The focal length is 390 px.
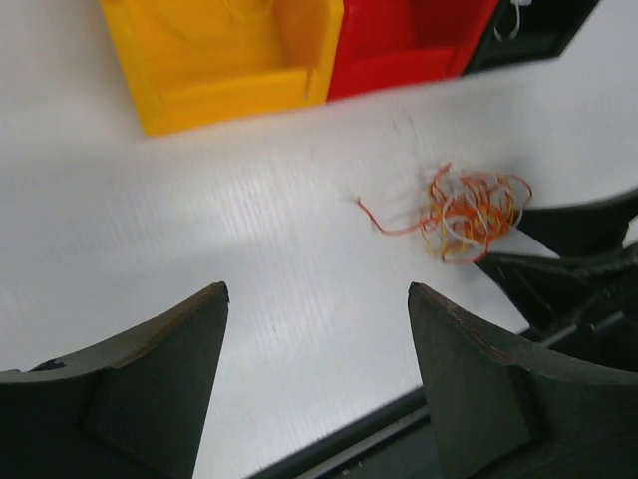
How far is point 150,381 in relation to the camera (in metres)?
0.08

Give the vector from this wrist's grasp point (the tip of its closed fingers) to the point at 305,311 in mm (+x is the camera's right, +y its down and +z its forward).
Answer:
(-8, 32, 159)

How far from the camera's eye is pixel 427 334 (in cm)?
12.5

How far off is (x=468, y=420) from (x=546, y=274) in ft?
0.77

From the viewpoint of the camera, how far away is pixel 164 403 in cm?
9.0

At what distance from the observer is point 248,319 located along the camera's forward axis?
0.954 ft

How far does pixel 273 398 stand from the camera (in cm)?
30.6

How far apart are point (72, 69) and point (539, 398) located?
0.936ft

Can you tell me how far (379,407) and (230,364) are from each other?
144mm

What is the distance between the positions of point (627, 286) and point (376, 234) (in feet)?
0.57

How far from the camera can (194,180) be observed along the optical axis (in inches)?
10.44

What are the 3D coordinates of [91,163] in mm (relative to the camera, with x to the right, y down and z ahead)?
(-142, -55, 241)

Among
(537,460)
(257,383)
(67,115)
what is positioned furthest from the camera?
(257,383)

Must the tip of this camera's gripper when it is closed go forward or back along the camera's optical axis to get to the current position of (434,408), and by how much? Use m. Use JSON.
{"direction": "back", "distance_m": 0.031}

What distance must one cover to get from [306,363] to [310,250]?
9.2 cm

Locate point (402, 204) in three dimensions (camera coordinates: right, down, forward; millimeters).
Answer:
(72, -40, 333)

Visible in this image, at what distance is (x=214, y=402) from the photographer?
289mm

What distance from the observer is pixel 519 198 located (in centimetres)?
38.8

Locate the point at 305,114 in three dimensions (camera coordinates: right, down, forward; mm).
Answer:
(-9, -103, 291)

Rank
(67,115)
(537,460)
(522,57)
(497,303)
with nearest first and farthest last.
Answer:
(537,460)
(67,115)
(522,57)
(497,303)

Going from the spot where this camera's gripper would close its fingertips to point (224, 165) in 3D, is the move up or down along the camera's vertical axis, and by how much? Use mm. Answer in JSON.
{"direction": "up", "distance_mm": 77}

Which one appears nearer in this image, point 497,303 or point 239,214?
point 239,214

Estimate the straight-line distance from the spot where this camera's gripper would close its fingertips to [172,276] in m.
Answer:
0.15

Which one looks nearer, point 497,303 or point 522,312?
point 522,312

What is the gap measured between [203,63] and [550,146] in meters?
0.35

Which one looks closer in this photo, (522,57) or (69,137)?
(69,137)

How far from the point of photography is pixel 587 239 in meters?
0.33
